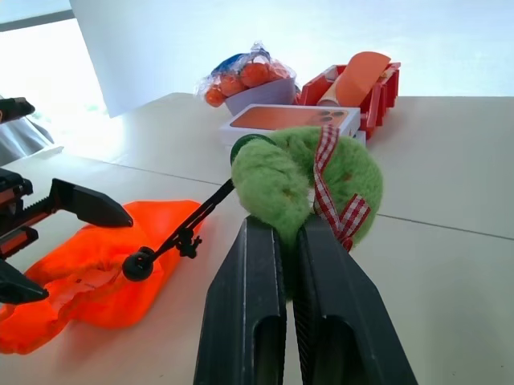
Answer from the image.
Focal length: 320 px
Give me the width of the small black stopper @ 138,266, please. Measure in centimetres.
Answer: 1.8 cm
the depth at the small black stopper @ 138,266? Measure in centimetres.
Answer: 18.8 cm
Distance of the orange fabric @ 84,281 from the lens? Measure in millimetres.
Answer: 223 mm
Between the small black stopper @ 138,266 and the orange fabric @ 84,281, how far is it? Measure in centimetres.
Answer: 6.5 cm
